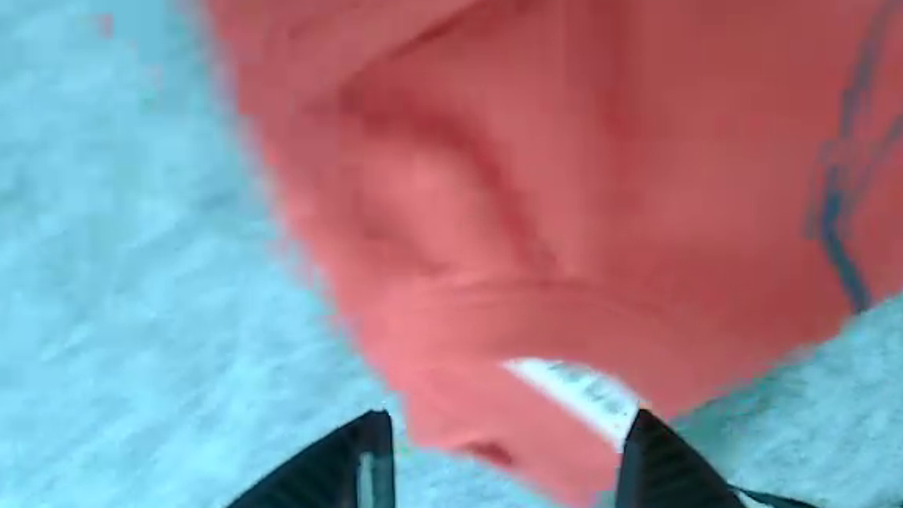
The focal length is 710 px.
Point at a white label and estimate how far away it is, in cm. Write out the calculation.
Pixel: (590, 394)
Edges: (563, 407), (590, 369)
Apparent span = √((590 − 563)² + (407 − 369)²) = 47 px
Actual span ≈ 1.1 cm
Distance from the camera = focal length × actual span / apparent span = 710 × 1.1 / 47 = 16.6 cm
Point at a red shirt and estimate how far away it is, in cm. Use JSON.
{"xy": [643, 159], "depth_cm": 15.8}
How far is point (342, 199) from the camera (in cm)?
15.1
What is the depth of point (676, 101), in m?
0.151
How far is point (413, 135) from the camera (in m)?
0.144
